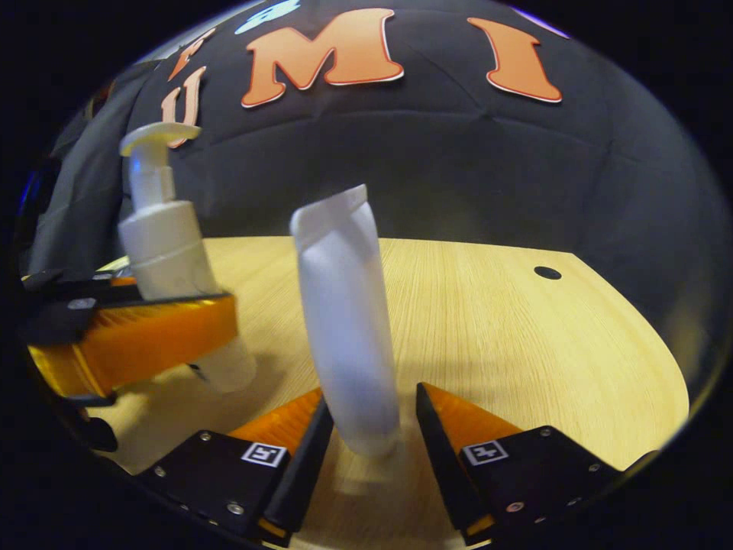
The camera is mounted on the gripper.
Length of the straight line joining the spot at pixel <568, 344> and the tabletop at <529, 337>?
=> 0.054 m.
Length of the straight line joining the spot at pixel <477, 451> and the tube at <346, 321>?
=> 0.073 m.
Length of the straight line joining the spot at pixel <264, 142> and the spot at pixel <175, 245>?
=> 0.468 m.
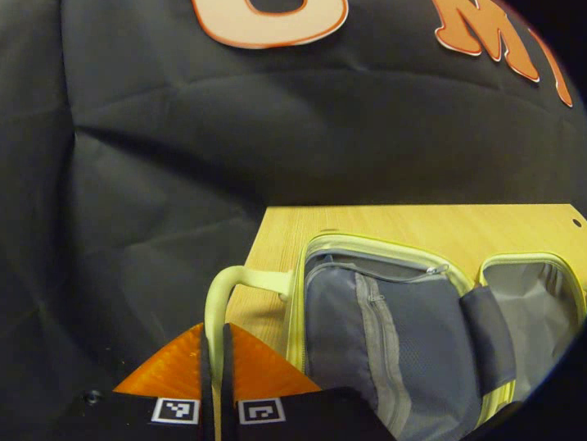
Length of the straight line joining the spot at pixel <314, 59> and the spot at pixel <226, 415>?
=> 0.532 m.
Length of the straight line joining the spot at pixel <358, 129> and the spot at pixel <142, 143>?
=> 0.474 m.
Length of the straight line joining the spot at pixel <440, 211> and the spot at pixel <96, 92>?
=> 0.882 m.
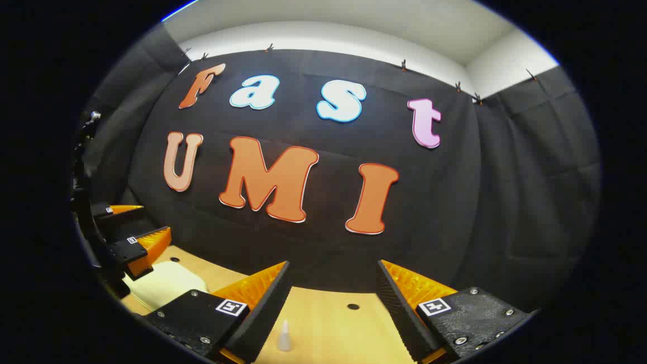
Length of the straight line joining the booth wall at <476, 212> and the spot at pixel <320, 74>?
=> 1.053 m.
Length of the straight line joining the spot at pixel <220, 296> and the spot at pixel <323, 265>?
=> 0.654 m.
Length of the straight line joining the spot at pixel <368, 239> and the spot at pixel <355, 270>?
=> 0.164 m.
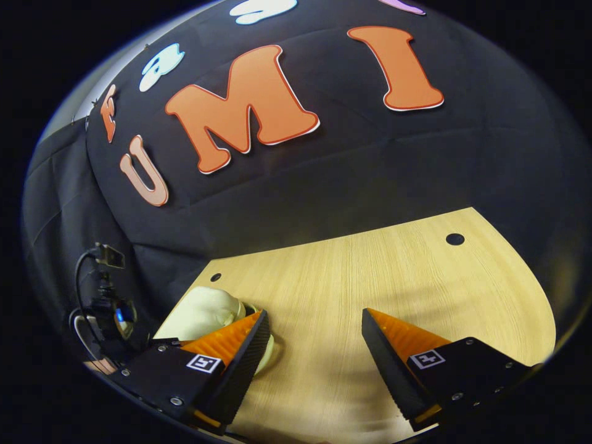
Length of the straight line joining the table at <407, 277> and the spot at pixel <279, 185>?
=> 0.401 m.
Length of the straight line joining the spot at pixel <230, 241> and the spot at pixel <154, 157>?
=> 0.434 m.
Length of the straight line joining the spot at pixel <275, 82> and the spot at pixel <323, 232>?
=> 0.483 m.
